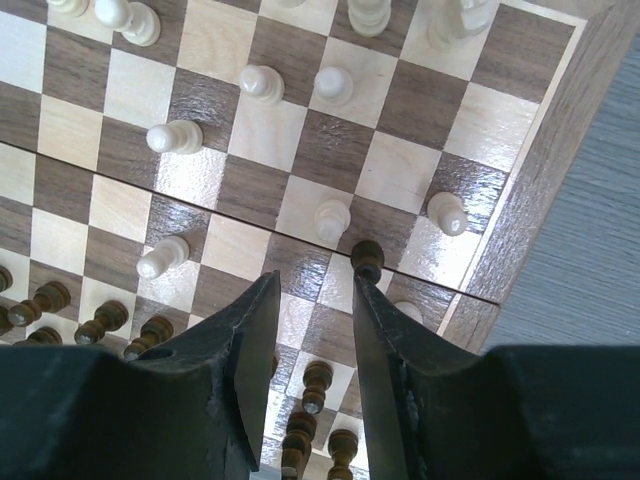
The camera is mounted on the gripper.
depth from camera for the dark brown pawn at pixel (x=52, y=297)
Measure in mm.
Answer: Somewhere near 202 millimeters.
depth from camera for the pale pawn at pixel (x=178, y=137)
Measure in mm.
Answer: Somewhere near 159 millimeters.
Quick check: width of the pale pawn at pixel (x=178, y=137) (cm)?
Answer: Maybe 1.3 centimeters.
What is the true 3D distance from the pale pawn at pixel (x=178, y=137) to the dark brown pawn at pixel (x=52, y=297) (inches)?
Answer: Just about 4.6 inches.
